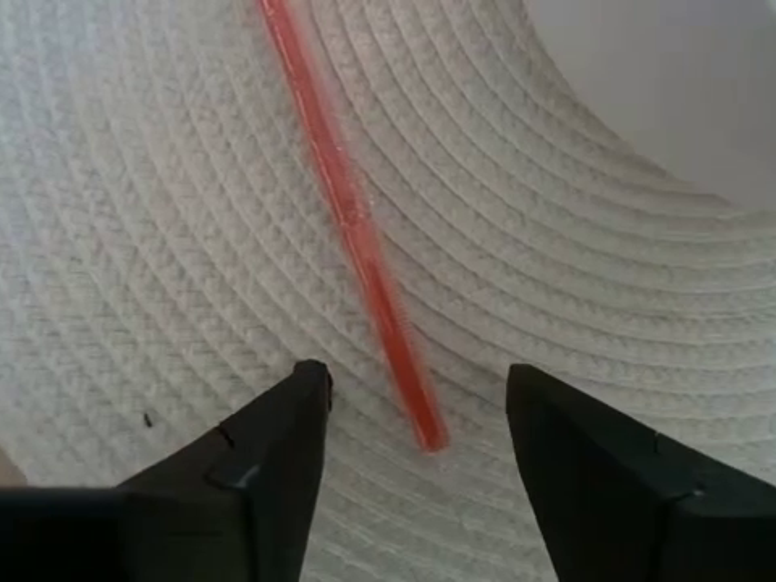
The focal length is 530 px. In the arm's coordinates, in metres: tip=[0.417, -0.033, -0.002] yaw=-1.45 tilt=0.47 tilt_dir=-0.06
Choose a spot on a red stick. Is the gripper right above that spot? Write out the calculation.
Red stick: at (346, 202)
Going straight down, the gripper lands at: (402, 387)
Error right in the picture ≈ -0.012 m
Error up in the picture ≈ 0.039 m
Picture right, in the arm's axes = (cos(yaw), sin(yaw)) = (cos(-1.45), sin(-1.45)) = (0.121, -0.993)
Picture up, in the arm's axes = (-sin(yaw), cos(yaw)) = (0.993, 0.121)
Move = error right × picture right + error up × picture up = -0.012 × (0.121, -0.993) + 0.039 × (0.993, 0.121) = (0.037, 0.017) m
Target = tip + move = (0.417, -0.033) + (0.037, 0.017) = (0.454, -0.016) m
Distance to move = √(0.037² + 0.017²) = 0.041 m
Lined up (within 0.02 m)? 0.041 ≥ 0.02, so no
